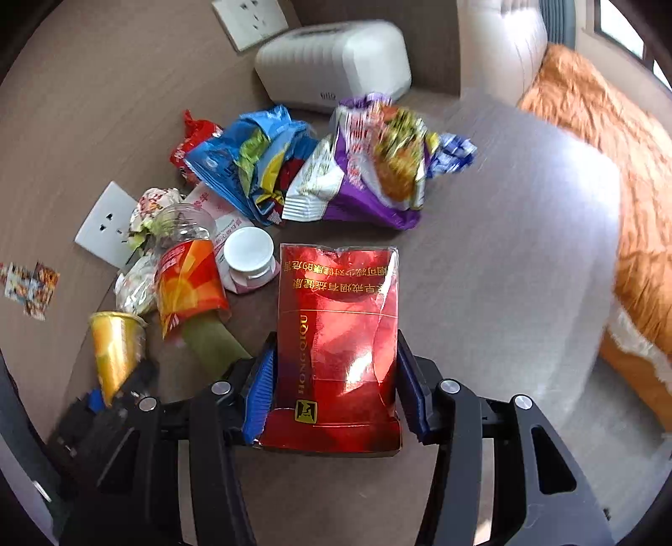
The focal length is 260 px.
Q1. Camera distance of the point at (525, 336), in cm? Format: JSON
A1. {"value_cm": 12.1}

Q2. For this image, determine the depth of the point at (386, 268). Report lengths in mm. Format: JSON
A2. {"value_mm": 108}

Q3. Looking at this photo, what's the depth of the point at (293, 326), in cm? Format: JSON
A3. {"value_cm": 9.9}

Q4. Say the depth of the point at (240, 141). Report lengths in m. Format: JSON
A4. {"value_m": 0.157}

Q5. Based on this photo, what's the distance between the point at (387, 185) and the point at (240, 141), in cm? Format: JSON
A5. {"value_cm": 10.8}

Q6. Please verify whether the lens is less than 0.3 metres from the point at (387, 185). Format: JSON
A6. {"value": true}

